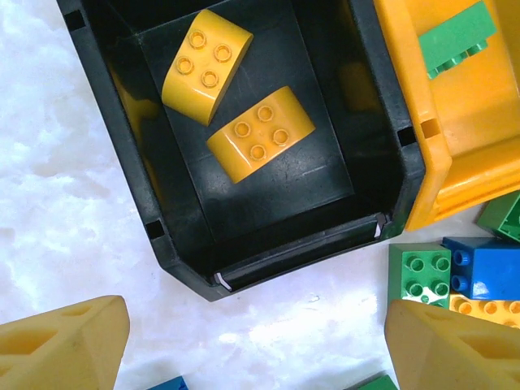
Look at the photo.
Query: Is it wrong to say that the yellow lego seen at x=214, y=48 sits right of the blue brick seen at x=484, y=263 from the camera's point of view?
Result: Yes
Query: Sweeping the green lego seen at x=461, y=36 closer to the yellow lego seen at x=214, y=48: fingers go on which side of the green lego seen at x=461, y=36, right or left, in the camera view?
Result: Right
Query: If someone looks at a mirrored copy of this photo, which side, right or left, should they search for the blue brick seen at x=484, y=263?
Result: Left
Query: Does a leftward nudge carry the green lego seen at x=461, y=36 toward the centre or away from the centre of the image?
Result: Toward the centre
